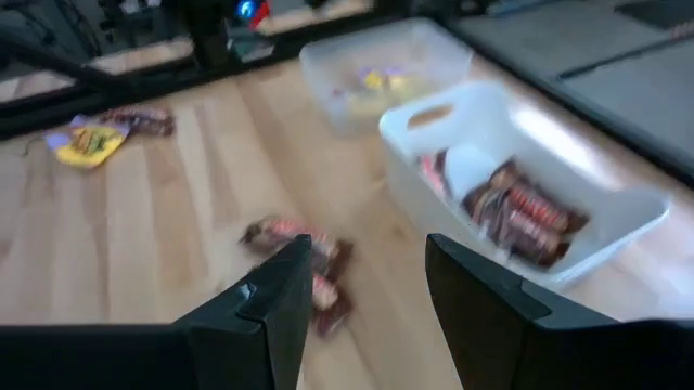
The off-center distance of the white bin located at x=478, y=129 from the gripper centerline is 133 mm to the right.
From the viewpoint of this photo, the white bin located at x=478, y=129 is 382 mm away.
